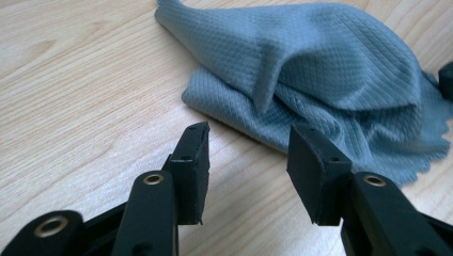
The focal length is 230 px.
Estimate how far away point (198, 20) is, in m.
0.143
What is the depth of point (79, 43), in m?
0.160
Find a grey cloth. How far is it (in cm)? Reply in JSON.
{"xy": [352, 81], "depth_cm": 10.6}
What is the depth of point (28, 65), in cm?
14.9
